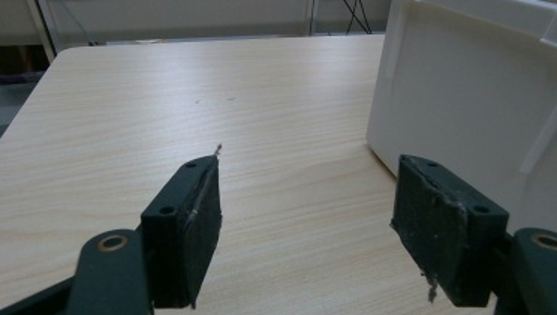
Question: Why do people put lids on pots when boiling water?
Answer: A lid traps heat, so the water boils faster.

Question: Is the spot at <171, 141> located more distant from the camera compared to the box wall @ <482, 102>?
Answer: yes

Question: The spot at <171, 141> is how far from the box wall @ <482, 102>?
Answer: Estimated: 21.4 centimetres.

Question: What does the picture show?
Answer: Two dark gripper fingers are held open over a pale wood-grain surface, with a white box-like object on the right.

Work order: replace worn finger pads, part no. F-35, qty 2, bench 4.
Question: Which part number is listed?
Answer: F-35

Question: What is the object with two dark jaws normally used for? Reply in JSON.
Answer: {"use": "gripping and holding objects"}

